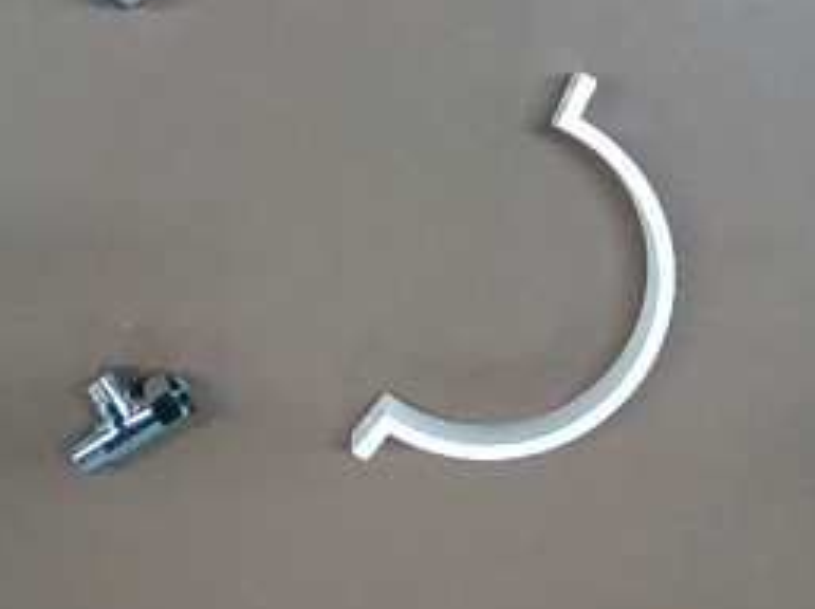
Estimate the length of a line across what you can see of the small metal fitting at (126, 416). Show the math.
Real size ~ 3.5 cm
Endpoints: (99, 375), (143, 442)
Size in pixels = sqrt((143 - 99)**2 + (442 - 375)**2) = 80 px
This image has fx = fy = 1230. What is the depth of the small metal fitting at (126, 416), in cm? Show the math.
Distance from the camera = focal length * real size / size in pixels = 1230 * 3.5 / 80 = 53.8 cm
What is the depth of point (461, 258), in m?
0.550
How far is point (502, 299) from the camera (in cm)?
55.2
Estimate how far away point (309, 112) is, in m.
0.542
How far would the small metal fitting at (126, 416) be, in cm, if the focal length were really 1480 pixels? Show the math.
Distance from the camera = focal length * real size / size in pixels = 1480 * 3.5 / 80 = 64.8 cm
